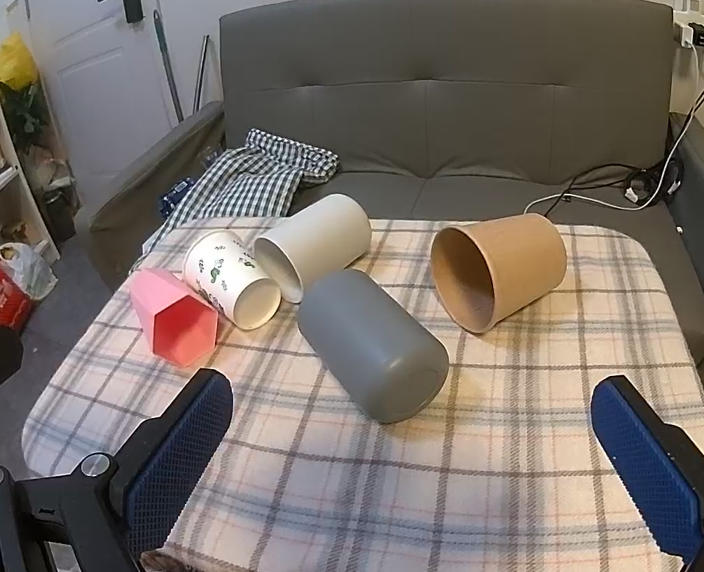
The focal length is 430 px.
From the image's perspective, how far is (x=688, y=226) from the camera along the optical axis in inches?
26.01

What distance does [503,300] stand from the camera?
30.2cm

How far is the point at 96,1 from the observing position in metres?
1.121

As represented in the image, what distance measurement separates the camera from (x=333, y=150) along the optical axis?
3.450 ft

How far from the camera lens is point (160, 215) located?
100.1 centimetres

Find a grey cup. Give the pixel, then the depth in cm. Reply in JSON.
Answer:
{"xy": [373, 344], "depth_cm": 27.3}

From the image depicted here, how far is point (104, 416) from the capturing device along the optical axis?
1.065 ft

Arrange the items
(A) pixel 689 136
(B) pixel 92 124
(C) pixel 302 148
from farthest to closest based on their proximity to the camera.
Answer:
(B) pixel 92 124
(C) pixel 302 148
(A) pixel 689 136

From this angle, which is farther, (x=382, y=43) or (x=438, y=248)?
(x=382, y=43)

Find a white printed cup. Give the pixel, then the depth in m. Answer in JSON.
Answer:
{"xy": [229, 278], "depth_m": 0.362}

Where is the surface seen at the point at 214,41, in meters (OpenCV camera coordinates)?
(-0.443, -0.717, 1.107)

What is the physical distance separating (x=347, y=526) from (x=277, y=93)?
1.037m

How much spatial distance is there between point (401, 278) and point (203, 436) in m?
0.335

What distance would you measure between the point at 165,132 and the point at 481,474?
1.543 meters

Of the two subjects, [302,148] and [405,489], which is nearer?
[405,489]

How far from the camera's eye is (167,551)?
23.5cm

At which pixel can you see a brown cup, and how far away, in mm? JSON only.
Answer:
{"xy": [499, 269], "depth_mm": 295}

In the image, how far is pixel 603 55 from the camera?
28.10 inches

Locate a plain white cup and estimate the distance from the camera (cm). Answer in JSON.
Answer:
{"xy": [314, 245], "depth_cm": 38.1}

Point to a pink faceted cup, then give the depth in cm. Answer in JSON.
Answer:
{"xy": [173, 319], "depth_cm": 34.2}

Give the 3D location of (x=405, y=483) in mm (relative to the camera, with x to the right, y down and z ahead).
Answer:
(31, 127, 256)

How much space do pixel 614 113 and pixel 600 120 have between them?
0.127 ft
